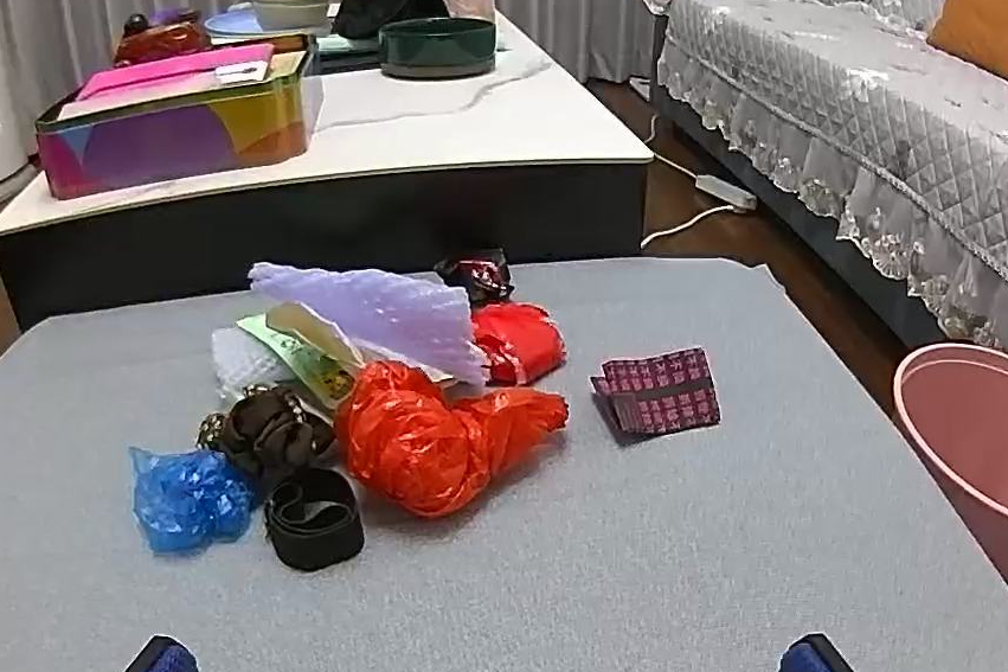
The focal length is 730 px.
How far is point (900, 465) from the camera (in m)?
0.433
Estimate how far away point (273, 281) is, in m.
0.399
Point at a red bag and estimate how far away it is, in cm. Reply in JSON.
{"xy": [521, 343], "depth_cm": 49.4}
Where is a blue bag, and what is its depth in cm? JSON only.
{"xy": [184, 500], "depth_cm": 37.5}
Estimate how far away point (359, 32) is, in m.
0.849
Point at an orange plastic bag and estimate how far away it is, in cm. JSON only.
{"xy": [438, 435], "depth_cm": 37.8}
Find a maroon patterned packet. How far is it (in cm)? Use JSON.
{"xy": [663, 396], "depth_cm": 46.0}
